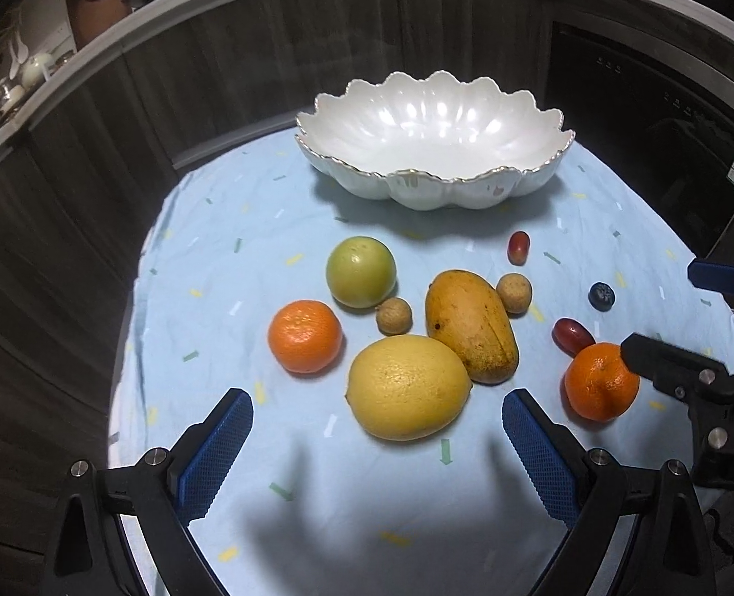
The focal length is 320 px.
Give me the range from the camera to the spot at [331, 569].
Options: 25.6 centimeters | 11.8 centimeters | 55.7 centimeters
11.8 centimeters
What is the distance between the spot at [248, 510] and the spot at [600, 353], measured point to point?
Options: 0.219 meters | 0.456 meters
0.219 meters
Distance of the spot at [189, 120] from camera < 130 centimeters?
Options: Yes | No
Yes
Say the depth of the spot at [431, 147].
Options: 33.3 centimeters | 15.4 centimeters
33.3 centimeters
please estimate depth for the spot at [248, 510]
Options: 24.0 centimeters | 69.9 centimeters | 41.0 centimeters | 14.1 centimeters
14.1 centimeters
